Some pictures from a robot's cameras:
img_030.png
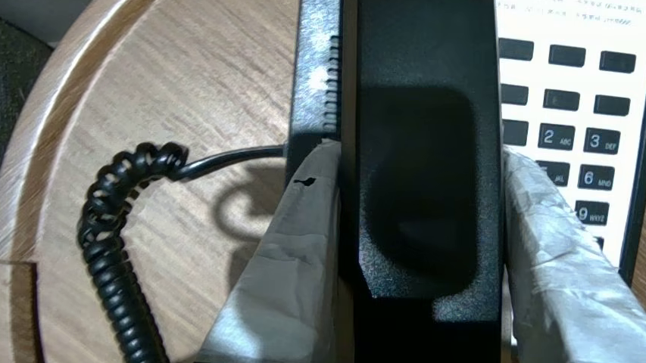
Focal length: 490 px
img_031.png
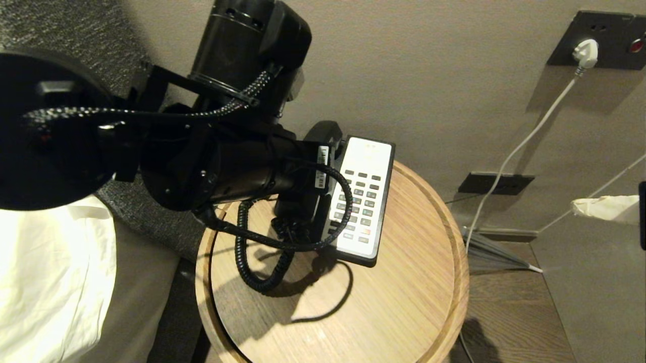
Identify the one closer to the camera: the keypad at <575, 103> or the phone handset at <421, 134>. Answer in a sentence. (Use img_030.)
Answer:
The phone handset is nearer.
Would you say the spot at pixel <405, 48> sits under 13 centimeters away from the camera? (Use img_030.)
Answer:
yes
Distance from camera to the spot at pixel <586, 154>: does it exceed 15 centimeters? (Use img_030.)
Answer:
yes
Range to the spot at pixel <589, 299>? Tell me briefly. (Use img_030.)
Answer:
Approximately 6.8 centimeters.
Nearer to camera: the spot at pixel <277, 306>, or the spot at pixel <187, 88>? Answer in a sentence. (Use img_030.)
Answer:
Pretty sure it's the spot at pixel <277, 306>.
